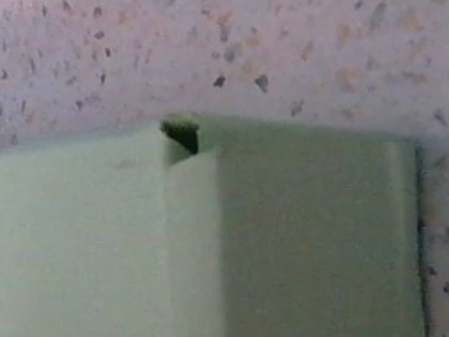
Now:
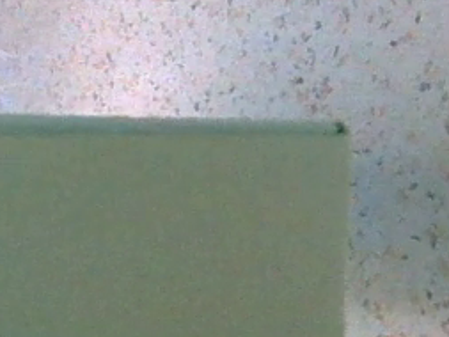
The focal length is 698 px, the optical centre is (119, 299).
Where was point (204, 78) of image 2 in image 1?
out of view
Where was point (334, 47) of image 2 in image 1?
[17, 102]
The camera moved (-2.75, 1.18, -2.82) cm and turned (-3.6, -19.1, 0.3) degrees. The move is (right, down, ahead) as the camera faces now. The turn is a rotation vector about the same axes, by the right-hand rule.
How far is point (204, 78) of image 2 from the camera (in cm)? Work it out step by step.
In image 1: out of view, so can't triangulate
Estimated depth ≈ 24.2 cm
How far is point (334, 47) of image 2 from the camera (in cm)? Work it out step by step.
In image 1: (17, 102)
Lens distortion: small
With the camera's turn undone = (17, 102) rotated by (3.6, 19.1, -0.3) degrees = (251, 52)
Shift in x = 251 − 334 = -83 px
Pixels from centre = 251 − 119 = 132 px
Depth = (focal length × move right − pixels from centre × move ahead) / shift = (698 × (-2.75) − 132 × (-2.82)) / (-83) = (-1919.5 − (-372.24)) / (-83) = -1547.26 / (-83) = 18.6 cm
